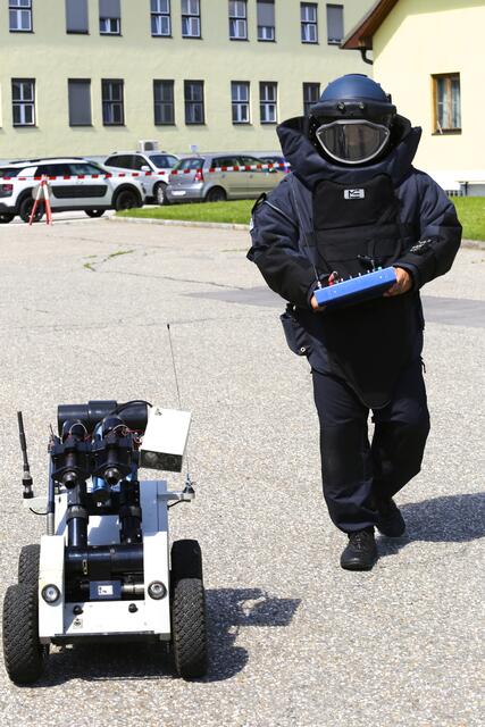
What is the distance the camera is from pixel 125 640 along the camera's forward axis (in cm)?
421

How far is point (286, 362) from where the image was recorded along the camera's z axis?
34.8 feet

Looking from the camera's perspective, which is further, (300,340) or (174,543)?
(300,340)

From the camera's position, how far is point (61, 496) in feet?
15.1

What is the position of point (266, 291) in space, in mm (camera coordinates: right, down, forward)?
(259, -783, 15805)

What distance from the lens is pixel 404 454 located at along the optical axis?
5473 millimetres

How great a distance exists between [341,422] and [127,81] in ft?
169

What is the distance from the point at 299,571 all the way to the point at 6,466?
2.48m

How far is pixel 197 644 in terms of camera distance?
13.8 ft

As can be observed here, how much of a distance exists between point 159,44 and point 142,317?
44.2m

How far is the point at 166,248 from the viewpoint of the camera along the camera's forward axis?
22.9 metres

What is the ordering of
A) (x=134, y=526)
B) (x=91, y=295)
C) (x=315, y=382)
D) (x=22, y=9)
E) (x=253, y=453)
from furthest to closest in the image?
(x=22, y=9) > (x=91, y=295) > (x=253, y=453) > (x=315, y=382) > (x=134, y=526)

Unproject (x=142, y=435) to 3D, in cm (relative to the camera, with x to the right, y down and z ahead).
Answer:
(-32, 23, 461)

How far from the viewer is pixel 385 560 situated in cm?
555

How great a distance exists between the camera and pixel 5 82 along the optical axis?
52.2 metres

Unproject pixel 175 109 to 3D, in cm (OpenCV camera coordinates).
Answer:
(-261, -988, 5662)

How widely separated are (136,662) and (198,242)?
19547mm

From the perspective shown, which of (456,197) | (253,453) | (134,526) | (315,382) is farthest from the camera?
(456,197)

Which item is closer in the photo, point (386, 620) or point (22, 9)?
point (386, 620)

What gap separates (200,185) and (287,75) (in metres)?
22.8

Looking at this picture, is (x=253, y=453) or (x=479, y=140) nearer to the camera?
(x=253, y=453)

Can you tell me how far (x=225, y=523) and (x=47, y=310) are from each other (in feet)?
27.9

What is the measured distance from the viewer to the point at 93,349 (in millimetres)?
11461
